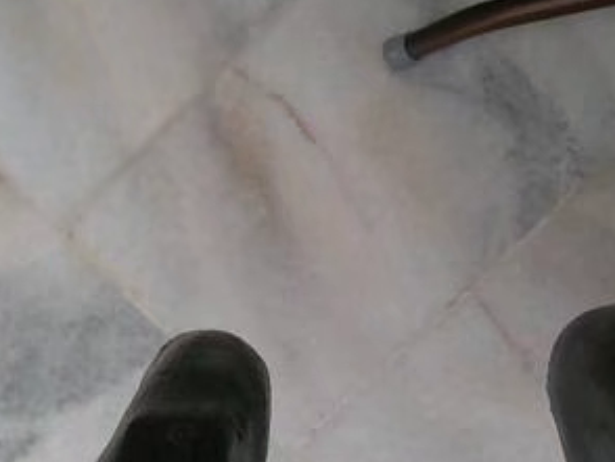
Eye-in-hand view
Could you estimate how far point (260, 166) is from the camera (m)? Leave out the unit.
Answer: 0.703
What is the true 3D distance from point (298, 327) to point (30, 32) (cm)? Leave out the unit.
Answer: 35.1
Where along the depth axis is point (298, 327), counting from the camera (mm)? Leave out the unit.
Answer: 666
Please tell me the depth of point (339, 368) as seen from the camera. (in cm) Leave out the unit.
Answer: 65.3
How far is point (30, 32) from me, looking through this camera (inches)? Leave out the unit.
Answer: 30.3
